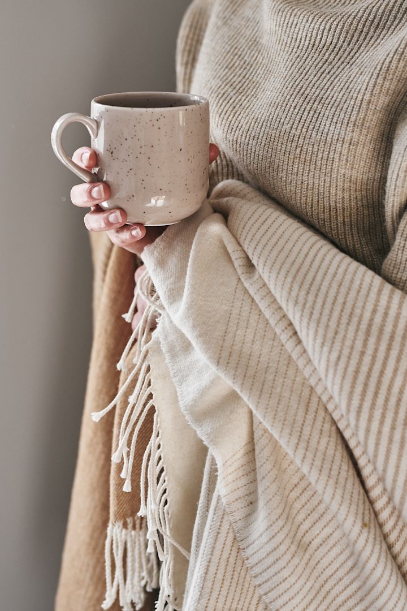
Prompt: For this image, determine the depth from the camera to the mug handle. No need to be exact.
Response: Approx. 626 millimetres

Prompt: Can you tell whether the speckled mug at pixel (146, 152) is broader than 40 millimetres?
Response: Yes

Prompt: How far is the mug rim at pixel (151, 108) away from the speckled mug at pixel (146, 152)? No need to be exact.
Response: Approx. 33 millimetres

